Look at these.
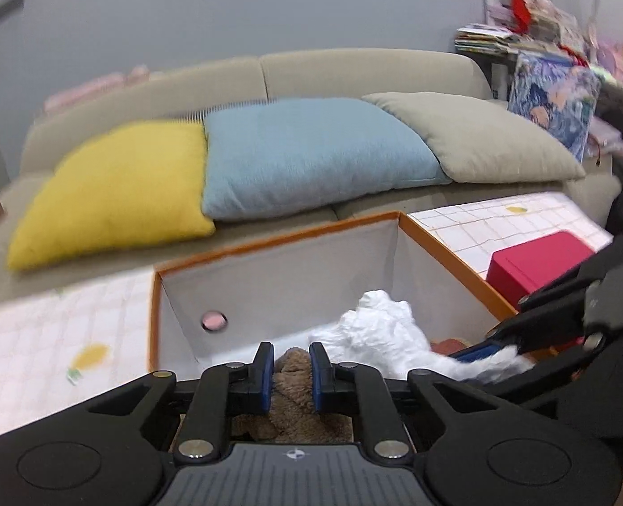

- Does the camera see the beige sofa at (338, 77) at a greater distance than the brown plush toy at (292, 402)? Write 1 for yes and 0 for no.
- 1
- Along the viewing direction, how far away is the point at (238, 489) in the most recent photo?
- 0.046 meters.
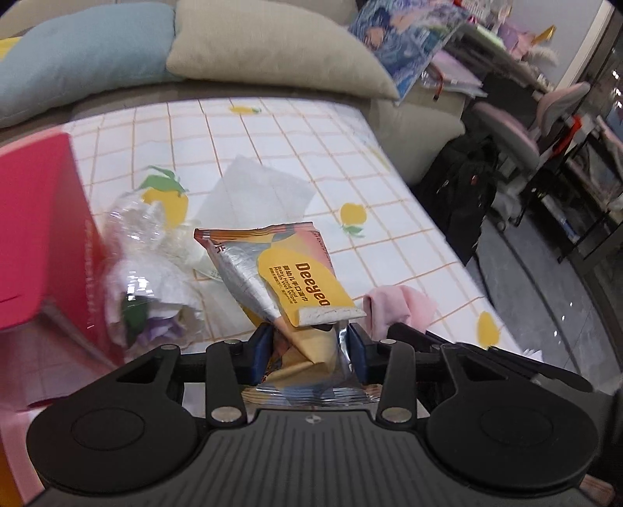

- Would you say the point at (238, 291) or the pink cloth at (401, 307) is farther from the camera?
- The pink cloth at (401, 307).
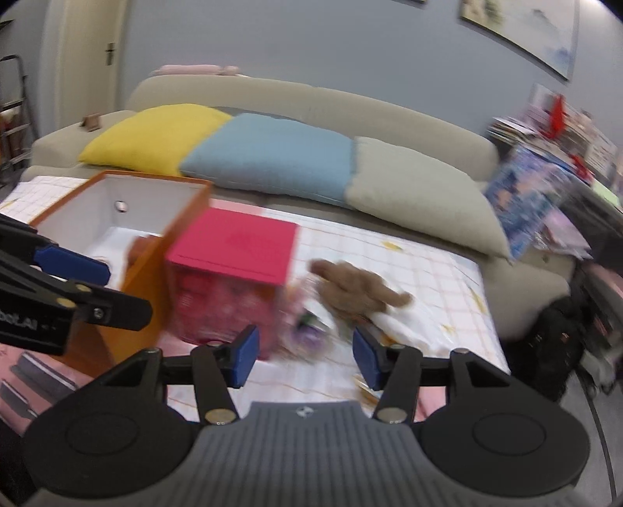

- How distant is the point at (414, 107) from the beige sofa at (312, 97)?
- 0.529 meters.
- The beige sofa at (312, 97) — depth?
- 1.174 meters.
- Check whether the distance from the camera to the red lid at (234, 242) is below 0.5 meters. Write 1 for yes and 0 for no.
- 1
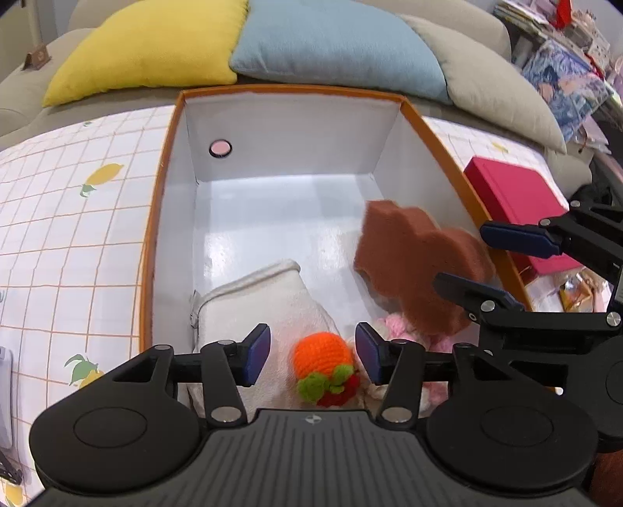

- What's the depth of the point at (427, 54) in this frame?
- 0.463 meters.
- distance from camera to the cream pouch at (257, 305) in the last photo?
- 0.208 meters.
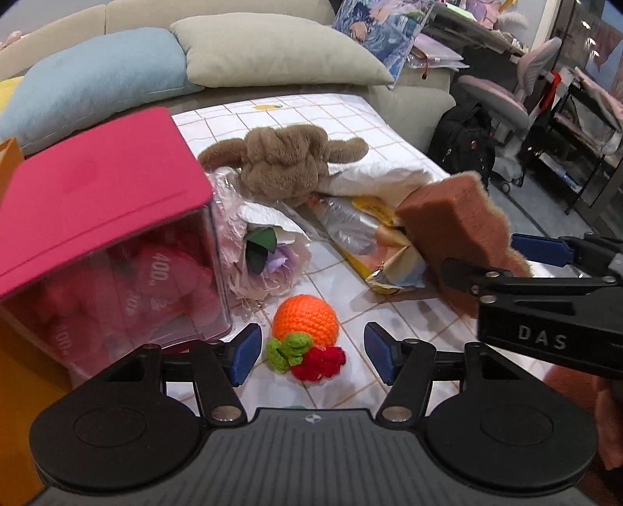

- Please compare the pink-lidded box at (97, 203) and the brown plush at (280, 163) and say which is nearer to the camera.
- The pink-lidded box.
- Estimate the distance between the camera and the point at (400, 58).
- 0.613 meters.
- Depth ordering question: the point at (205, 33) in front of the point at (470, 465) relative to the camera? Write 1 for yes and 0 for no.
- 0
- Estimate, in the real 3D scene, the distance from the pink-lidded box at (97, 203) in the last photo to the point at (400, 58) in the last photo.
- 0.801 meters.
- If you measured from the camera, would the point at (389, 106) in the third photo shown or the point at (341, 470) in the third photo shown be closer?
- The point at (341, 470) in the third photo shown.
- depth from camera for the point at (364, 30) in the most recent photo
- 0.614 meters.
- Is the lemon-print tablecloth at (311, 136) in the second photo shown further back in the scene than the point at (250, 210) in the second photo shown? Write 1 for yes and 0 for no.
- 1
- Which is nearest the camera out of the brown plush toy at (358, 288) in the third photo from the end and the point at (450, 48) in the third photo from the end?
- The brown plush toy at (358, 288) in the third photo from the end.
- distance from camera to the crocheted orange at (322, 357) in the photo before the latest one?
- 0.175 meters.
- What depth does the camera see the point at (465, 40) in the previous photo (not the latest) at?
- 0.549 meters.
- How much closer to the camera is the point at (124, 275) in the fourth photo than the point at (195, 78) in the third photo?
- 0.955 meters.
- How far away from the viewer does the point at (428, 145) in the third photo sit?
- 1.172 meters.
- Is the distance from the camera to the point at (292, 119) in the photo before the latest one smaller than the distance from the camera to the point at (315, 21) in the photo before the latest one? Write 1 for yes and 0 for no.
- 1
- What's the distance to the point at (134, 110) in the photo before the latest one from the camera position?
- 0.377 meters.
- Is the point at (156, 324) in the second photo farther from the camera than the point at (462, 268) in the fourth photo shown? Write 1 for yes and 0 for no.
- 0
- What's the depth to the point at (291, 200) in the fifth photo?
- 0.188 meters.
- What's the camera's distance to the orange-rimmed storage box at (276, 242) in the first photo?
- 0.263 meters.
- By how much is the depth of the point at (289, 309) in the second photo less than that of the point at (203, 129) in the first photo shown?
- 0.563 meters.
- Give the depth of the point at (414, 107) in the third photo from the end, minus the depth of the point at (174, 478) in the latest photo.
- 1.223 meters.
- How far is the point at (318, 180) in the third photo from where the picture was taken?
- 0.648 meters.
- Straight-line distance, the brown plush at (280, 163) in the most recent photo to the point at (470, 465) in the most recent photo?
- 0.177 meters.
